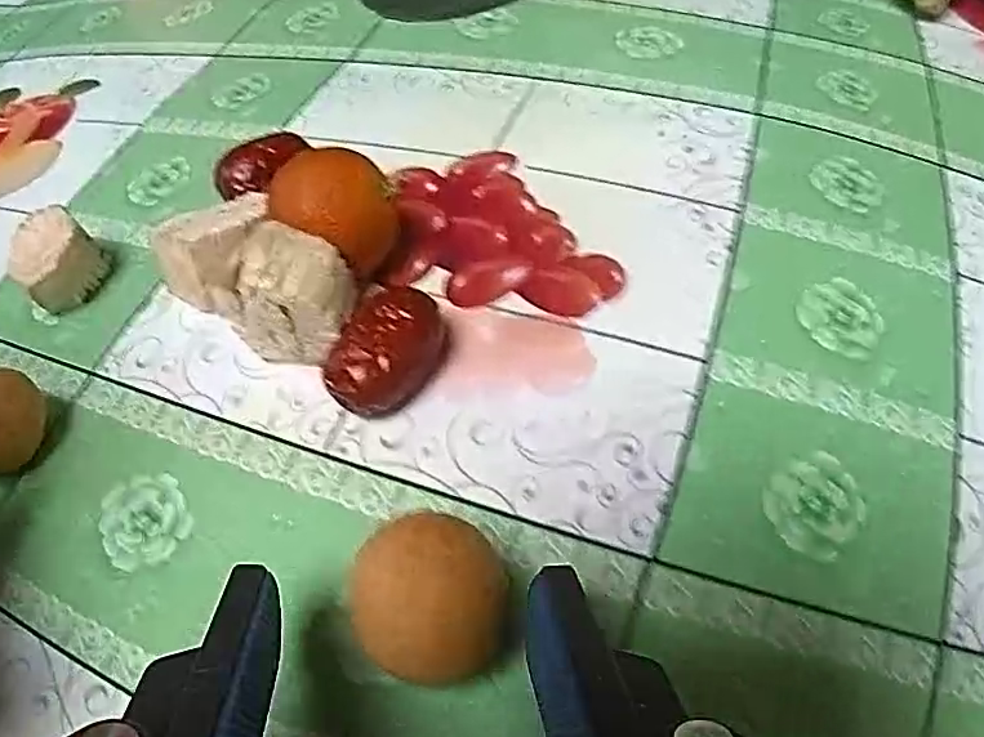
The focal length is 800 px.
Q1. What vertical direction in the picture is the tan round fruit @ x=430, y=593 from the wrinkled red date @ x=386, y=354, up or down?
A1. down

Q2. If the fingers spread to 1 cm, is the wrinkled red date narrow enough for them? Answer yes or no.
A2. no

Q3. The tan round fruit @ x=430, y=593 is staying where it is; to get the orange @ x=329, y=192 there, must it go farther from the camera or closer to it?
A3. closer

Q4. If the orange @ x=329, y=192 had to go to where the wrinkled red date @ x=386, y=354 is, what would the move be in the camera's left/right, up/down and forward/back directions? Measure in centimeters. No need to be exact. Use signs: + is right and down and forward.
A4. 1, 4, -1

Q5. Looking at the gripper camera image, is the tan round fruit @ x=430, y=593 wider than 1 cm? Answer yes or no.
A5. yes

